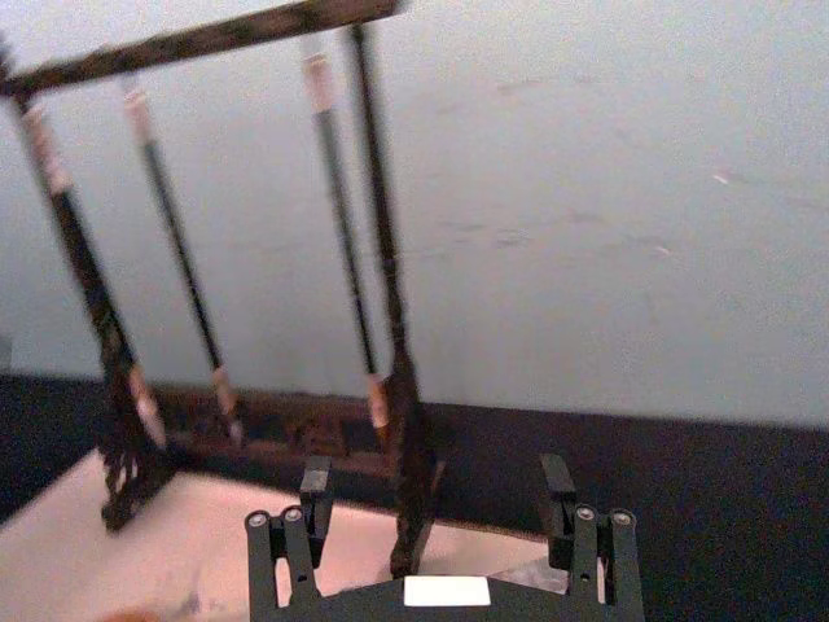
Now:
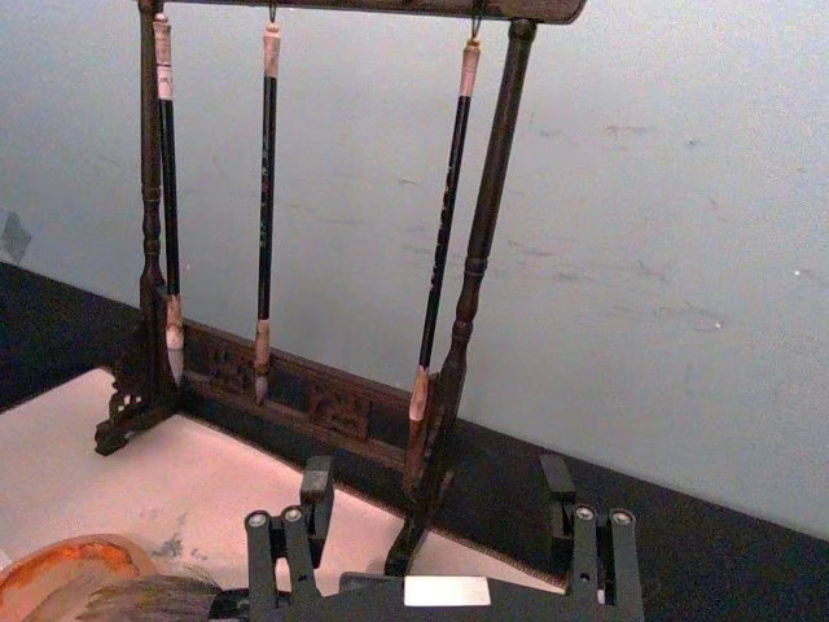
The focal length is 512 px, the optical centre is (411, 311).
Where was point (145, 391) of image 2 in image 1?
[138, 461]
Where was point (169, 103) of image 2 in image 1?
[63, 195]
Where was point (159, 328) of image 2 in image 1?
[130, 402]
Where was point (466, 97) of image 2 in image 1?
[327, 111]
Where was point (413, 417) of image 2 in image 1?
[379, 424]
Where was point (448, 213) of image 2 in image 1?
[346, 223]
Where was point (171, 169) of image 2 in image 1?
[90, 251]
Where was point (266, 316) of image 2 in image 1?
[217, 366]
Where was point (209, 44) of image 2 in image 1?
[110, 113]
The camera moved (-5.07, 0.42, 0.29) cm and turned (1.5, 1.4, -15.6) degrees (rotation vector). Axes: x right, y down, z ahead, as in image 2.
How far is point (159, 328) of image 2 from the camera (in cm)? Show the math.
Match in image 1: (130, 402)
Lens distortion: small
Without the rotation = (130, 402) rotated by (-1.5, -1.4, 15.6) degrees = (96, 335)
Disparity in x = 96 - 159 = -63 px
Pixels from centre = 96 - 411 = -315 px
Depth = (focal length * move right - pixels from centre * move ahead) / disparity = (512 * (-5.07) - (-315) * 0.29) / (-63) = (-2595.84 - (-91.35)) / (-63) = -2504.49 / (-63) = 39.8 cm
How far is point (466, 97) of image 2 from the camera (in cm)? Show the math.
Match in image 1: (327, 111)
Lens distortion: small
Without the rotation = (327, 111) rotated by (-1.5, -1.4, 15.6) degrees = (370, 109)
Disparity in x = 370 - 466 = -96 px
Pixels from centre = 370 - 411 = -41 px
Depth = (focal length * move right - pixels from centre * move ahead) / disparity = (512 * (-5.07) - (-41) * 0.29) / (-96) = (-2595.84 - (-11.89)) / (-96) = -2583.95 / (-96) = 26.9 cm
